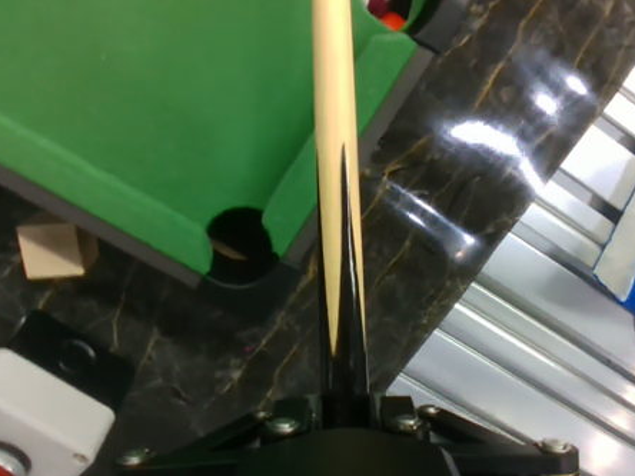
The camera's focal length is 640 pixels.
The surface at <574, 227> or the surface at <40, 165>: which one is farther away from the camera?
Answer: surface at <574, 227>
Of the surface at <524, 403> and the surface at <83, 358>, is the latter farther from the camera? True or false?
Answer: False.
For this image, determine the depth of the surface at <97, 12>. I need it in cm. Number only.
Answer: 29
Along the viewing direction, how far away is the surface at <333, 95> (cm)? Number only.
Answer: 17
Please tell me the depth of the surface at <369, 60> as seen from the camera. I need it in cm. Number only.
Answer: 29
